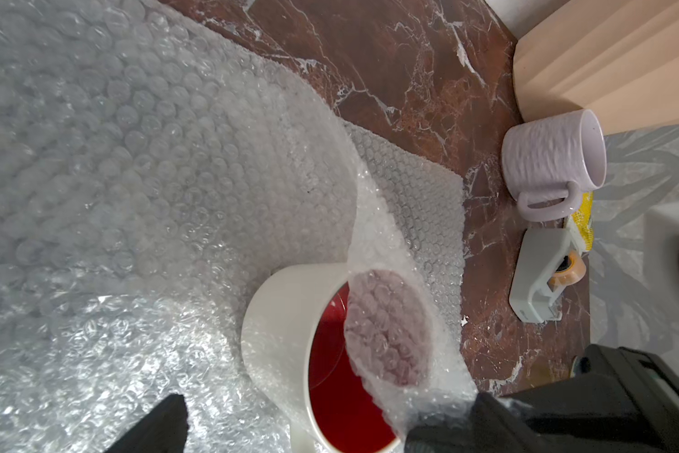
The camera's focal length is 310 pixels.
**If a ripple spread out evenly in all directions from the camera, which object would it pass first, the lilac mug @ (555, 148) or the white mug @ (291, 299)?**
the white mug

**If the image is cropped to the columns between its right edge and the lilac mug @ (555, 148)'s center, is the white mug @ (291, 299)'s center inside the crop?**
no

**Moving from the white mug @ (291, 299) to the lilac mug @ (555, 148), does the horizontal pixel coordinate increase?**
yes

